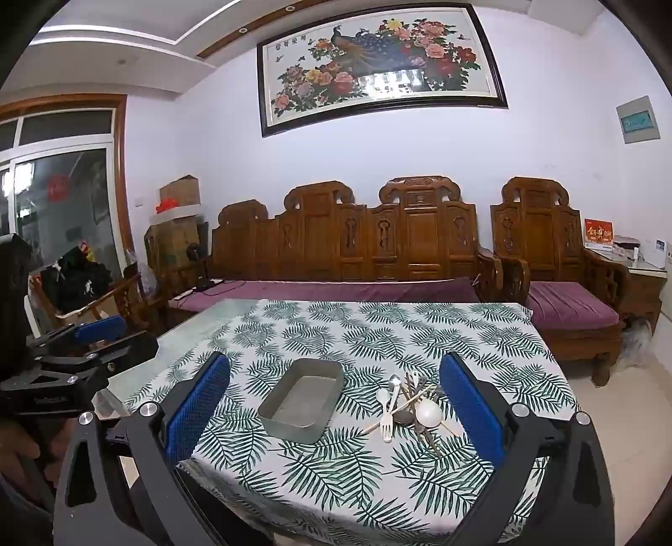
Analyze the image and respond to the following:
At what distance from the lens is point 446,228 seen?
1469 millimetres

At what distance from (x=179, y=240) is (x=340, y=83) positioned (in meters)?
1.79

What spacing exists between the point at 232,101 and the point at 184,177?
0.83m

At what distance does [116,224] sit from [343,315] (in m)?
2.28

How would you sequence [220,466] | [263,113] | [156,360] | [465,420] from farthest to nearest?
1. [263,113]
2. [156,360]
3. [220,466]
4. [465,420]

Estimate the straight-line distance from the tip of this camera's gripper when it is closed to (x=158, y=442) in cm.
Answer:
9.3

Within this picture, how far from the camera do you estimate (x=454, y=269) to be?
4.791 feet

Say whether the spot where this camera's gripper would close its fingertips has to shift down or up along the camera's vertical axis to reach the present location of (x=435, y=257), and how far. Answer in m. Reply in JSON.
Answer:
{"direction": "up", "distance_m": 0.198}

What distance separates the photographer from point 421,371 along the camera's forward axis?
0.58 metres

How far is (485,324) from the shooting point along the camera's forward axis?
72.8cm

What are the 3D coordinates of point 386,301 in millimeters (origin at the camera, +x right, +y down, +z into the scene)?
(262, 90, 1294)

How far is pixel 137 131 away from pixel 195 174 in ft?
2.75

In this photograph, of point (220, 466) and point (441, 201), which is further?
point (441, 201)

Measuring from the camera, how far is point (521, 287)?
873mm

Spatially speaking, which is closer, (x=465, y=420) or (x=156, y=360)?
(x=465, y=420)

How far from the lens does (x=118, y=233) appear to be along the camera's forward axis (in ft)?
5.69

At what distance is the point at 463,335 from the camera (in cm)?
69.4

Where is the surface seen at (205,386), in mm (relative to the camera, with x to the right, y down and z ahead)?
(-52, 42, 90)

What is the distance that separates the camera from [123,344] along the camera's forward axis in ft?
0.38

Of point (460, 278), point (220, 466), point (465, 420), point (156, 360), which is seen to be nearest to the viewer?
point (465, 420)

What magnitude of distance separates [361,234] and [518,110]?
1.45 meters

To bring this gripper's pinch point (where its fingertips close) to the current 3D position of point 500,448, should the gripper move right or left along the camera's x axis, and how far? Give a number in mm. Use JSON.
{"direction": "right", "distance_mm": 51}

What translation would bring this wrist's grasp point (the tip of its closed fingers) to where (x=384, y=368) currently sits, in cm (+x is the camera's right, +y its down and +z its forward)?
(12.2, 17.6, 48.3)

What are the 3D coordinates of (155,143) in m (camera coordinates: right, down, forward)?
(-1.820, -1.426, 1.876)

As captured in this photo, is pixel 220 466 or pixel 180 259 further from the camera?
pixel 180 259

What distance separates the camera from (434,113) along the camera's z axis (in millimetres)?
1324

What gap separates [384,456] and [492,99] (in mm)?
1925
